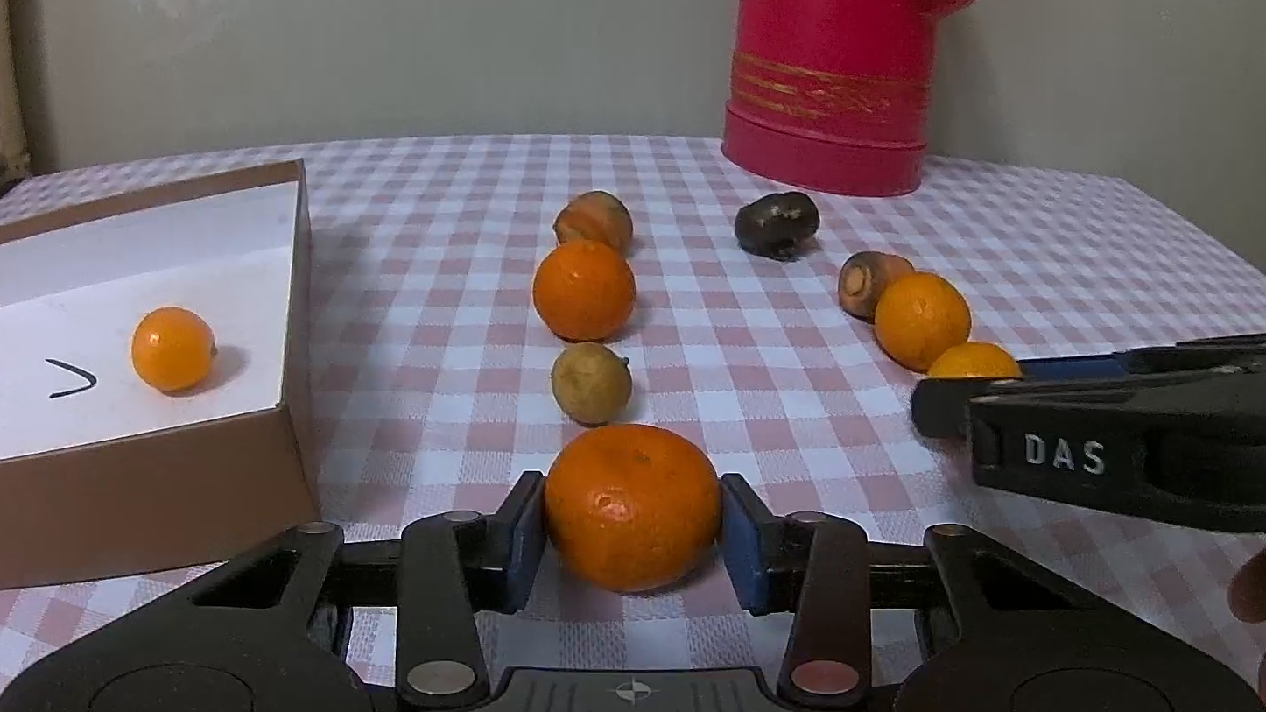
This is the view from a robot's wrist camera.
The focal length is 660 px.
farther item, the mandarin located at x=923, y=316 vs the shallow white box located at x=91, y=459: mandarin
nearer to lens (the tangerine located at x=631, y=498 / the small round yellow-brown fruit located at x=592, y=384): tangerine
